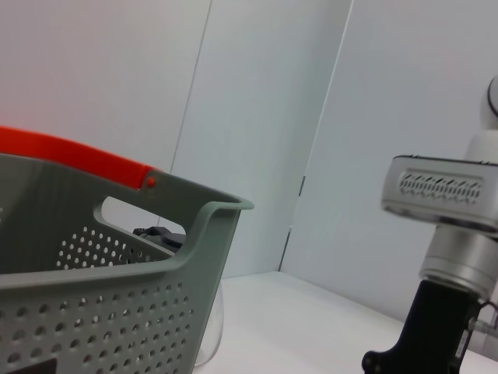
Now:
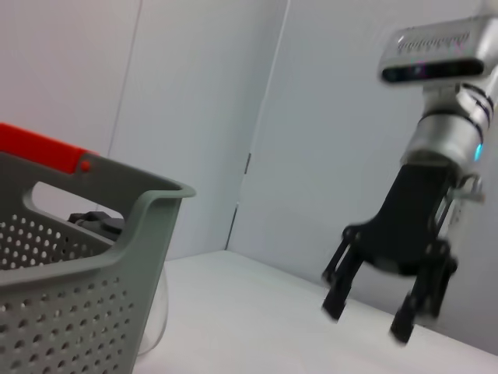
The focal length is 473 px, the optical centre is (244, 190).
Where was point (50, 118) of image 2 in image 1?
[119, 139]
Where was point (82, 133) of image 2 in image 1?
[146, 153]
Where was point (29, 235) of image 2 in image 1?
[98, 246]
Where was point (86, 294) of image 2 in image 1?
[152, 297]
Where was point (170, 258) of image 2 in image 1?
[226, 276]
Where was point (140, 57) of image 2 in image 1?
[201, 82]
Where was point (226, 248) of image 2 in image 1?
[279, 270]
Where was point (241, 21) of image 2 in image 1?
[298, 46]
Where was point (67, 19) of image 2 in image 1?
[136, 47]
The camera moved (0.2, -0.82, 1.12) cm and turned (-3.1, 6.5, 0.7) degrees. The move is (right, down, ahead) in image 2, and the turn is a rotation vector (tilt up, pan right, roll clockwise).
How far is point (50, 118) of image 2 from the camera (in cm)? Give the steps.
Match in image 1: (119, 139)
Lens distortion: small
Corrected for the turn = (119, 139) rotated by (3.1, -6.5, -0.7) degrees = (58, 112)
Shift in x = 58 - 50 = 8 px, too small to triangulate
Depth by eye ≈ 52.4 cm
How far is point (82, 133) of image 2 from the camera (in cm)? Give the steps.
Match in image 1: (146, 153)
Lens distortion: small
Corrected for the turn = (146, 153) rotated by (3.1, -6.5, -0.7) degrees = (87, 127)
Shift in y = 127 - 133 = -6 px, too small to triangulate
Depth by eye ≈ 56.8 cm
